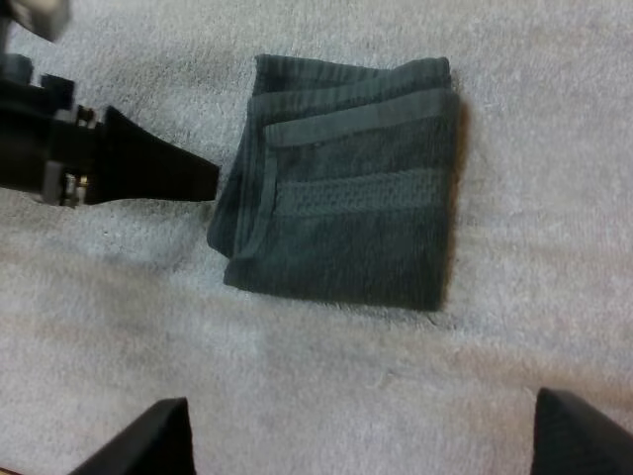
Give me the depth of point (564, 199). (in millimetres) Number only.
328
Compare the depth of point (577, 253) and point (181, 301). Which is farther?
point (181, 301)
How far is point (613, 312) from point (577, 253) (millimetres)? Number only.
34
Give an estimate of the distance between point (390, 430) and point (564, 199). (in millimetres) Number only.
158
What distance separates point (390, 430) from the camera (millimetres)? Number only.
336
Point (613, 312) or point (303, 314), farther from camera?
point (303, 314)
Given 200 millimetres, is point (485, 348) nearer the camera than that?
No.
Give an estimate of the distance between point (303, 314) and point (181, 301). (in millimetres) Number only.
94
